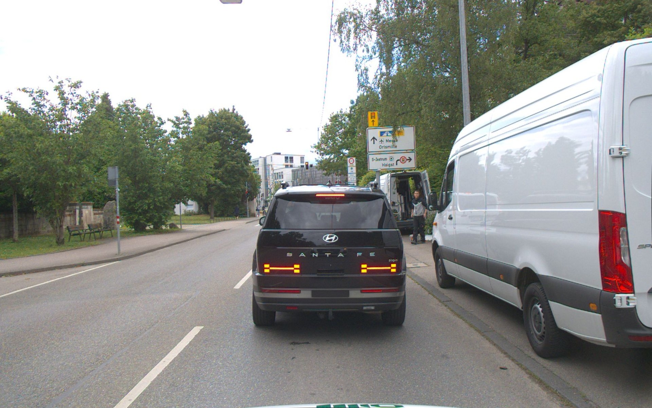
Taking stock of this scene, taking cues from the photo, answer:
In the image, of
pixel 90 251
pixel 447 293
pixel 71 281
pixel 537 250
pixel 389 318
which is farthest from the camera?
pixel 90 251

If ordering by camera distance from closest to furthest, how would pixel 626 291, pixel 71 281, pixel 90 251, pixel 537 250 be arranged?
pixel 626 291
pixel 537 250
pixel 71 281
pixel 90 251

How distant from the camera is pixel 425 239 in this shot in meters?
19.0

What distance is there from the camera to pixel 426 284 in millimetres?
10133

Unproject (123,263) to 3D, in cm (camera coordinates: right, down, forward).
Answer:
(-647, 185, 1707)

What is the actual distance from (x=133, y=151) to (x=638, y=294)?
3064cm

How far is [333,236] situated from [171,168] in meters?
27.8

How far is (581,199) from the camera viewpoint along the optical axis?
14.6ft

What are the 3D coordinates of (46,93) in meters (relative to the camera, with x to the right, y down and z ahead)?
(-10.85, -3.87, 20.87)

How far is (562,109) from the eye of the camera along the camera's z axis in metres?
4.89

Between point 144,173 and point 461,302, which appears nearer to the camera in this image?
point 461,302

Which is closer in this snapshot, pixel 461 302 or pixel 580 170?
pixel 580 170

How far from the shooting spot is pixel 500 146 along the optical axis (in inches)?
258

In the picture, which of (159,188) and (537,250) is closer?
(537,250)

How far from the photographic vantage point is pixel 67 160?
21267 millimetres

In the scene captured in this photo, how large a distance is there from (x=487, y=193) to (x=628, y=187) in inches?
116

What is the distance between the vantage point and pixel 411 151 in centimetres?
2290

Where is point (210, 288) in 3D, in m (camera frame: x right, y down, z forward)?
(-2.21, 1.53, 10.02)

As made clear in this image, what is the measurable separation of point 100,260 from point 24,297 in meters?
7.09

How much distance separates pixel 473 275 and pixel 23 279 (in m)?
11.4

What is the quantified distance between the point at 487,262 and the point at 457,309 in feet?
3.36

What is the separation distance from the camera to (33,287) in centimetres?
1203

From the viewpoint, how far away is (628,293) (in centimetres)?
392
